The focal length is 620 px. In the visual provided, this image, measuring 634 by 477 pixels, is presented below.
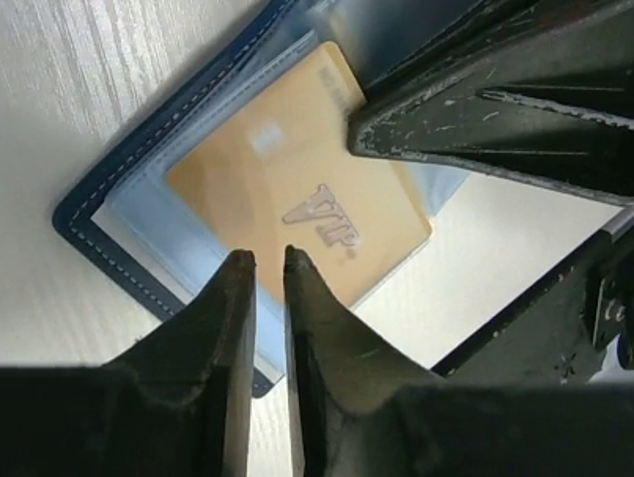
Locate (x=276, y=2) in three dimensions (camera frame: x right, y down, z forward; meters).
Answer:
(-0.010, -0.059, 0.150)

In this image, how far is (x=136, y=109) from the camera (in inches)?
5.44

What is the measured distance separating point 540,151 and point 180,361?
0.127m

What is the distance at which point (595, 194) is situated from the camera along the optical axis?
0.551 ft

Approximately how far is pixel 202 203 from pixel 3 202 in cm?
4.8

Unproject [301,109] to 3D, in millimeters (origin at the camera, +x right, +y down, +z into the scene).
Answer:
(-4, -33, 155)

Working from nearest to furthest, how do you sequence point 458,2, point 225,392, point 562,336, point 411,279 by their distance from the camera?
point 225,392 → point 458,2 → point 411,279 → point 562,336

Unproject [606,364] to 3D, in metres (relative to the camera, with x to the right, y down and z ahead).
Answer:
(0.196, 0.084, 0.442)

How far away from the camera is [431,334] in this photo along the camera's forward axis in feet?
0.902

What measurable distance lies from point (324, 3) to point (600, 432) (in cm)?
13.6

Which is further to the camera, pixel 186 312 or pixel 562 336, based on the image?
pixel 562 336

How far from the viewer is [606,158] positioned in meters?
0.172

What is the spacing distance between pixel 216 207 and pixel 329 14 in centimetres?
5.7

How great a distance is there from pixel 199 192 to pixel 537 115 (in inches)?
3.55

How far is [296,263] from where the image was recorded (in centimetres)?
13.1

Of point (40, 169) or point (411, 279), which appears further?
point (411, 279)

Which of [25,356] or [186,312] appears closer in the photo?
[186,312]

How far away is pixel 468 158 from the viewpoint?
0.553 feet

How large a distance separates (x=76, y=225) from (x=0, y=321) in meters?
0.028

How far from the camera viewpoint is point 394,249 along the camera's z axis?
7.92 inches

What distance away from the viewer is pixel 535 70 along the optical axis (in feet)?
0.497

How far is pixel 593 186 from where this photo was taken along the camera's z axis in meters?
0.168

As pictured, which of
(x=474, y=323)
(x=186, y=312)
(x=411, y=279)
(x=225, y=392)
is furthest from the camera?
(x=474, y=323)
